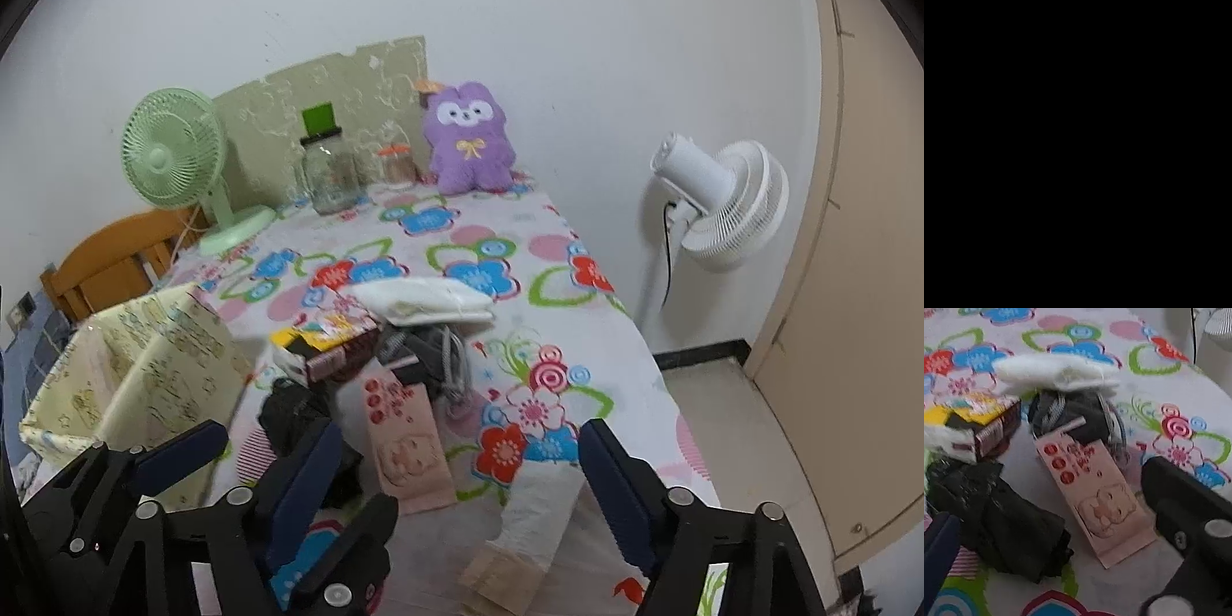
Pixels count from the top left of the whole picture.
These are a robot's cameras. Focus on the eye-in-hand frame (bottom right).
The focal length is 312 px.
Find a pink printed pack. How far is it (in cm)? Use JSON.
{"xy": [1097, 493], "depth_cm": 18.7}
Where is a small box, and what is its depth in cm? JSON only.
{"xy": [971, 427], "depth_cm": 19.2}
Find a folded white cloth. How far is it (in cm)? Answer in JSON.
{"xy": [1057, 376], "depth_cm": 20.6}
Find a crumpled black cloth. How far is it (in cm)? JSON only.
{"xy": [1001, 518], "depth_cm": 15.9}
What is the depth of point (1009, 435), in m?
0.25
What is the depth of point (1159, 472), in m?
0.10
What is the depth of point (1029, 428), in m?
0.26
